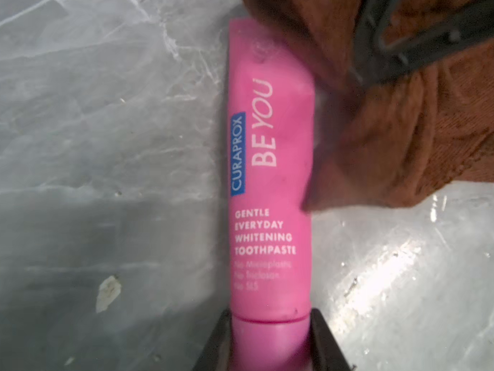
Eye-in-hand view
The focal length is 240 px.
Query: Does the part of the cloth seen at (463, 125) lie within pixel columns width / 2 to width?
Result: yes
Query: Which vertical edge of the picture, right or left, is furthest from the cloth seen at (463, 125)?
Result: left
